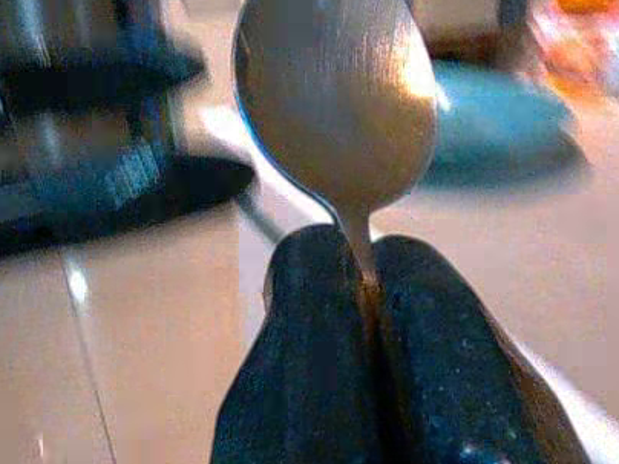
Give an estimate of the distance between the point at (607, 74) and the point at (429, 121). (in millimeters) Leave out the unit.
=> 559
State how much farther from the camera the point at (371, 164) is than the point at (521, 375). (in millimeters) Leave out the unit.
=> 53
Estimate depth: the point at (604, 418). (in millimeters) Leave out the unit.
=> 223
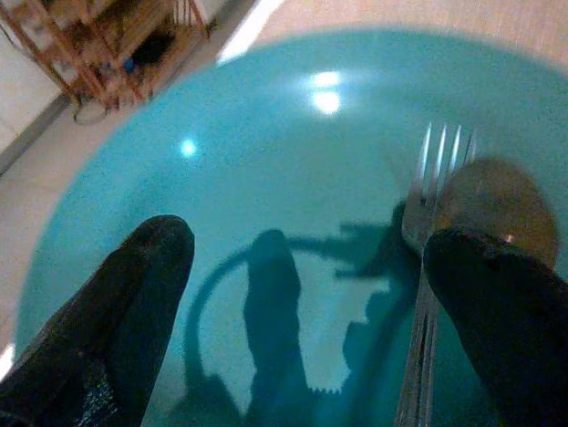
Give an estimate of the distance between the point at (252, 255) and the point at (77, 265). (in millimeters) Leave out the unit.
=> 71
Estimate depth: the point at (392, 211). (in millimeters) Leave out the unit.
=> 145
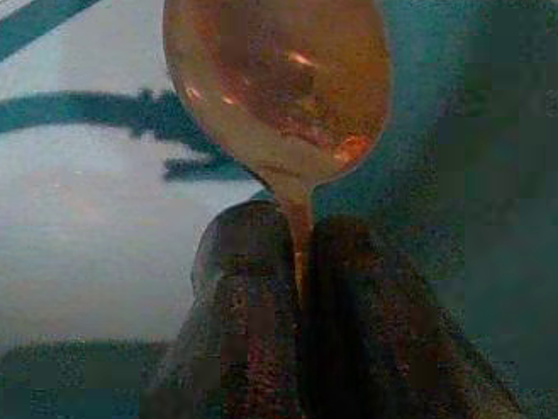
Give an estimate of the distance between the point at (265, 357) and the point at (160, 231). (in millimeters) Leave out the unit.
=> 52
Estimate depth: the point at (217, 375). (in millimeters) Leave out the unit.
=> 64
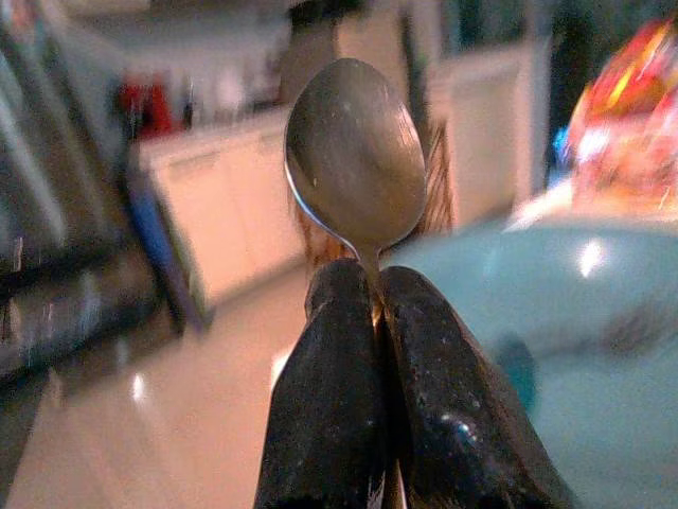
Give an estimate of the distance between the point at (592, 292) and the point at (602, 257). (in millimeters) Leave out the unit.
=> 32
Estimate depth: the point at (594, 244). (in millimeters) Leave out the unit.
=> 270
